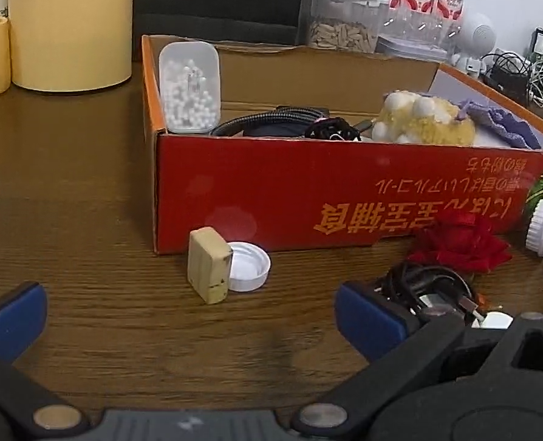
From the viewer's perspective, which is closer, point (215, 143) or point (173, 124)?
point (215, 143)

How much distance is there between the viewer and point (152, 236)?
0.252 meters

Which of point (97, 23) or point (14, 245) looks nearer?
point (14, 245)

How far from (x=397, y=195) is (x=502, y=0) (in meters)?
0.737

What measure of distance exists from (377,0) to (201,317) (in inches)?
20.08

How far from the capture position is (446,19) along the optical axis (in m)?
0.679

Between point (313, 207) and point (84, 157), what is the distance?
0.183 m

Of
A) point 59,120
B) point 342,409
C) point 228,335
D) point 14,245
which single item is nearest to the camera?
point 342,409

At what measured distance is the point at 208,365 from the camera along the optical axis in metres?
0.187

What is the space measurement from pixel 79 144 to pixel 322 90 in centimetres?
25.1

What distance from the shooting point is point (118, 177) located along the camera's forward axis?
0.987 ft

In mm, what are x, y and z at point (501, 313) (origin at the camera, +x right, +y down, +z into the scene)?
(127, 53, 224)

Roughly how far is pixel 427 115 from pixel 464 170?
6.1 cm

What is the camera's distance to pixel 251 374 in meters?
0.186

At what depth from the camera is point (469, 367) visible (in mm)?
92

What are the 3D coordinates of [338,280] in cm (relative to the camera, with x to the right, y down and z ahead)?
(3.7, 3.3, 24.7)

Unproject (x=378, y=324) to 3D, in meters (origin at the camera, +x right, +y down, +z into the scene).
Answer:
(0.030, 0.028, 0.119)

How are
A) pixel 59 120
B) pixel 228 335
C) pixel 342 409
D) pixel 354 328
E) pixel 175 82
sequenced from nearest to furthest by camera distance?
pixel 342 409 < pixel 354 328 < pixel 228 335 < pixel 175 82 < pixel 59 120

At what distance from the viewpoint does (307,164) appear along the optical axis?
0.224 metres

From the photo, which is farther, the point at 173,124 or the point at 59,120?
the point at 59,120

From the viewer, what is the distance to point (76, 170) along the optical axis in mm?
301

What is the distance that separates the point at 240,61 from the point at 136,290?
0.901 ft

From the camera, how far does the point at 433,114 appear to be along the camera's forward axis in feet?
0.980
